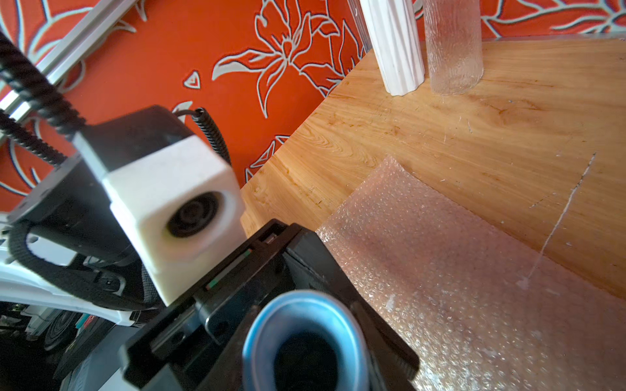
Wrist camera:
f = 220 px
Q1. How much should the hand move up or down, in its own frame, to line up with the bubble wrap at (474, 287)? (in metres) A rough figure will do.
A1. down by 0.12 m

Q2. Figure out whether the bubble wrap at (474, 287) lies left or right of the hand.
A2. right

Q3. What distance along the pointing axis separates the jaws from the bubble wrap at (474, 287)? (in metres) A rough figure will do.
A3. 0.12 m

